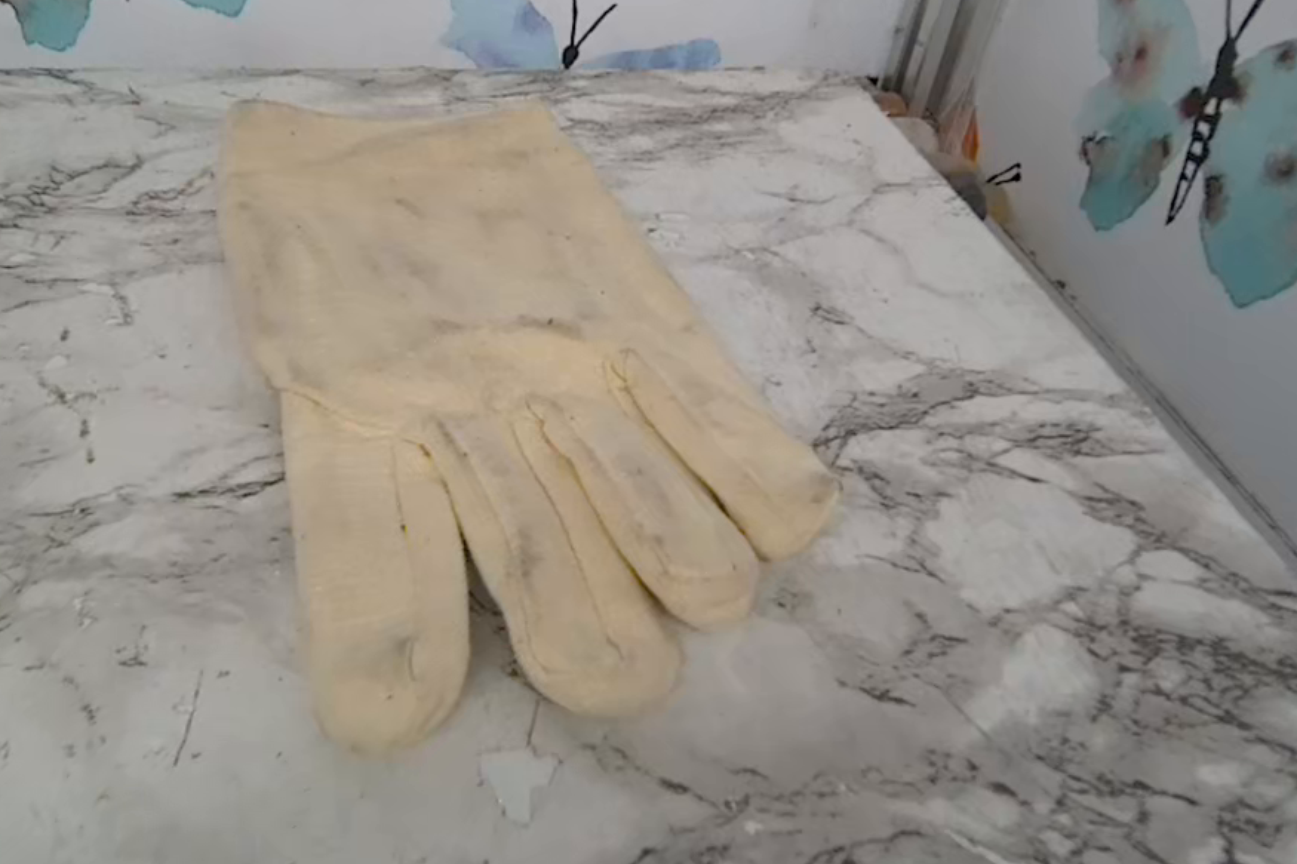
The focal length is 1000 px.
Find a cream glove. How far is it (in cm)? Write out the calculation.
Pixel: (518, 399)
Edge pixels: (283, 438), (722, 353)
Span in pixels = √((722 - 283)² + (438 - 353)²) = 447 px
Actual span ≈ 12.3 cm
Depth = focal length · actual span / span in pixels = 1000 · 12.3 / 447 = 27.5 cm
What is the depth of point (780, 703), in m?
0.216
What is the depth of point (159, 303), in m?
0.300
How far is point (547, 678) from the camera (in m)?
0.202
